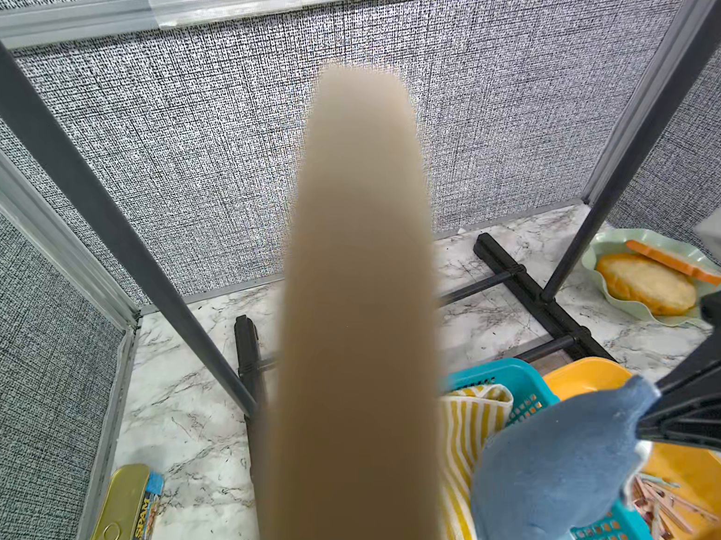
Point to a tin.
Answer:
[124, 507]

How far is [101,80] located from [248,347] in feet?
1.412

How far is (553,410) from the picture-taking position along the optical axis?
0.719 feet

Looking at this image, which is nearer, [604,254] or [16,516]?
[16,516]

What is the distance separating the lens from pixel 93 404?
0.508 m

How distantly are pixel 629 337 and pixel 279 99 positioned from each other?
72.2 centimetres

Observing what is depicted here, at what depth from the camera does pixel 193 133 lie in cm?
49.8

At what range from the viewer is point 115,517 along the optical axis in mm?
364

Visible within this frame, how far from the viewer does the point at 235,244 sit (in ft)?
2.156

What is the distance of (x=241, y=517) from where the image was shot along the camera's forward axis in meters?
0.407

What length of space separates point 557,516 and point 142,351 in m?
0.651

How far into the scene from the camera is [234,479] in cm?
43.4

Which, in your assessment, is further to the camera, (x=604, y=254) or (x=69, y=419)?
(x=604, y=254)

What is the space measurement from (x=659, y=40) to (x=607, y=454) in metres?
0.799

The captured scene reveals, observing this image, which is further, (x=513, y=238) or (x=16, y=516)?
(x=513, y=238)

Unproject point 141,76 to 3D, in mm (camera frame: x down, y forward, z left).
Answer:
(-259, 428, 314)

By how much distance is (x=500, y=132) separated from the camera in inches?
26.28

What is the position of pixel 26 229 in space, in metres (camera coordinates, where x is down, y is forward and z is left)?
(-0.062, 0.466, 0.540)
